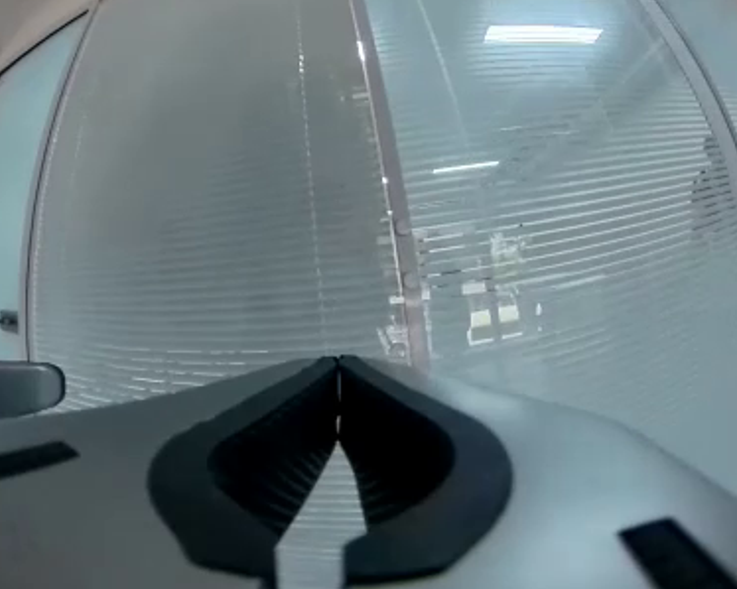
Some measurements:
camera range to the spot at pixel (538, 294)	623 millimeters.
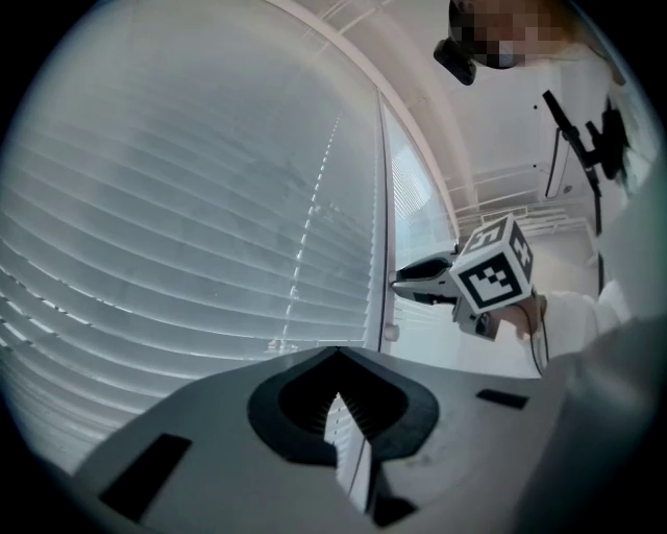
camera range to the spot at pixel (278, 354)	158 millimeters.
